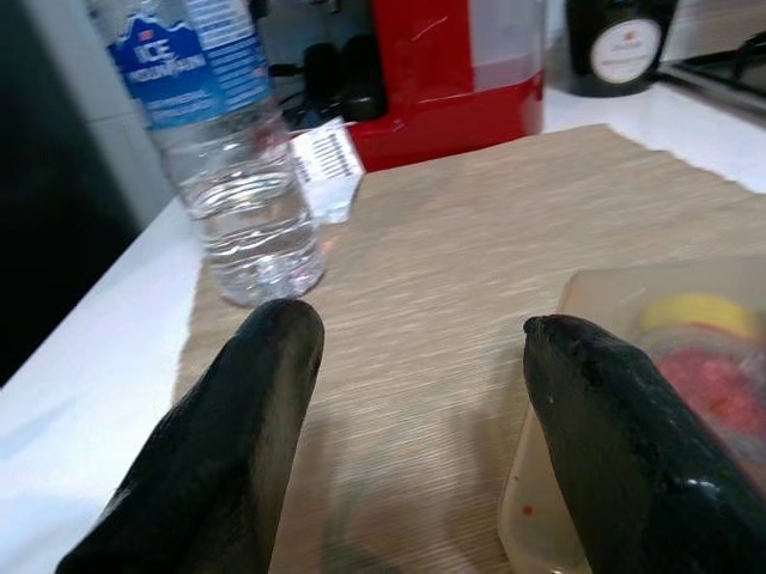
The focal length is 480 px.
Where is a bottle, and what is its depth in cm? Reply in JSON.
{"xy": [187, 56], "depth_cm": 18.5}
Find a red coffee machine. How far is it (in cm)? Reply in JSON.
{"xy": [461, 60], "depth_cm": 36.0}
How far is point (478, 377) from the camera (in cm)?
19.1
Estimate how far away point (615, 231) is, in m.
0.268
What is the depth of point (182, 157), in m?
0.212
